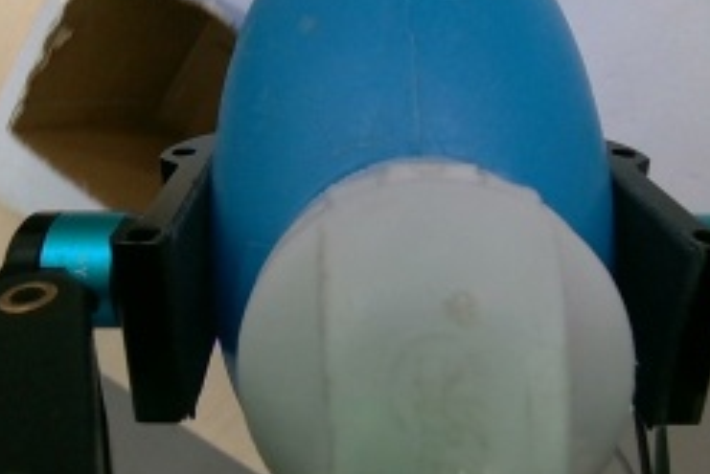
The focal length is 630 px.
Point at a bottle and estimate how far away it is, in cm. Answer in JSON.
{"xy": [409, 64], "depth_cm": 8.3}
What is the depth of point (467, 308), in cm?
5.7
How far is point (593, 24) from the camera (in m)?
0.399
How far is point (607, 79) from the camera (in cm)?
40.3
